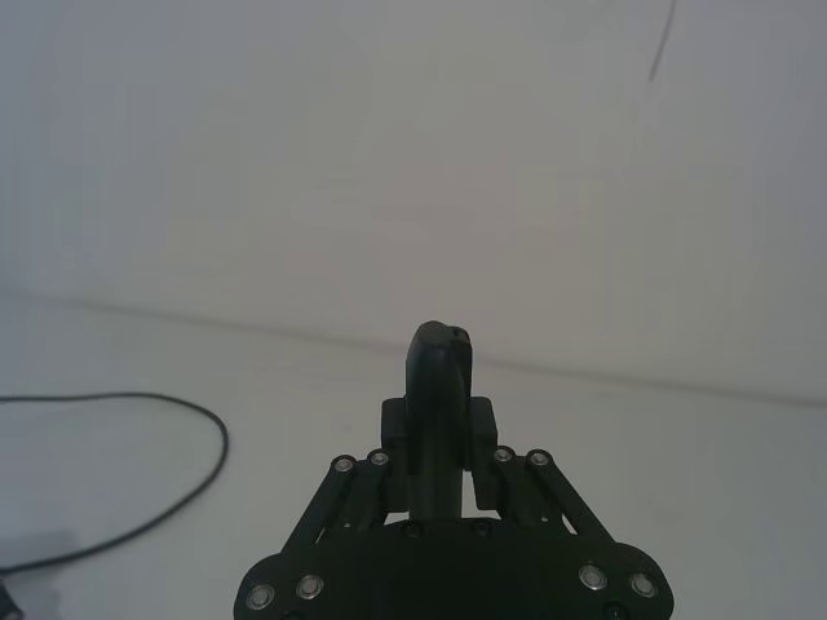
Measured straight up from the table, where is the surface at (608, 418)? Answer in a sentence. It's 0.0 centimeters up.
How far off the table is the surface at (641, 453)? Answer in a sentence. Its height is 0.0 centimeters.
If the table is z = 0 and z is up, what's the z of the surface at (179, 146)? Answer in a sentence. Its height is 21.9 centimeters.
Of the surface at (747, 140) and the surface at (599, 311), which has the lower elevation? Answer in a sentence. The surface at (599, 311) is lower.
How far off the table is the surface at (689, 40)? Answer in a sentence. It's 32.8 centimeters up.
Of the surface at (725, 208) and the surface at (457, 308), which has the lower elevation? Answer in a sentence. It's the surface at (457, 308).
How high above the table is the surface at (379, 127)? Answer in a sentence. Its height is 24.7 centimeters.
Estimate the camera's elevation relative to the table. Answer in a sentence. The camera is at 28.1 centimeters.
